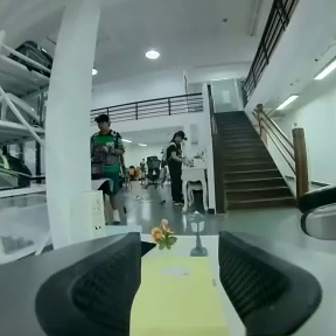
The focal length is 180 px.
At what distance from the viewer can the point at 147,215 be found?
10.103 ft

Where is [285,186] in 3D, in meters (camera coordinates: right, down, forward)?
(2.121, 0.376, 2.854)

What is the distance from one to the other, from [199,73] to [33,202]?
712.9 cm

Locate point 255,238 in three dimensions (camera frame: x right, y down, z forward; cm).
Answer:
(4.7, 4.0, 8.9)

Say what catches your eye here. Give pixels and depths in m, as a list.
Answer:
- folder (178,300): 0.423 m

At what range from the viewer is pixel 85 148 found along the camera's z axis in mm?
1245

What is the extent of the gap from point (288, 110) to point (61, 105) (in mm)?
5968

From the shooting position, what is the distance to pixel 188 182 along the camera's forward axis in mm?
3145

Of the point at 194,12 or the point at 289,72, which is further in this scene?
the point at 194,12

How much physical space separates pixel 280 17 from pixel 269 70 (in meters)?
1.13

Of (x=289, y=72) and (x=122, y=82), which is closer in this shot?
(x=289, y=72)

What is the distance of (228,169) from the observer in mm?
3594

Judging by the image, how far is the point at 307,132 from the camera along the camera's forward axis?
3.77 metres

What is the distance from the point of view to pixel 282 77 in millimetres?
3046

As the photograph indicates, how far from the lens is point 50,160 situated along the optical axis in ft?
3.58

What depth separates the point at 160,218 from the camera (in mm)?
2832

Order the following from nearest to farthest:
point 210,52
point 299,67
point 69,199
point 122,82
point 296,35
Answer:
point 69,199 → point 296,35 → point 299,67 → point 210,52 → point 122,82

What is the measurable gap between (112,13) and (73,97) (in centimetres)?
528.2
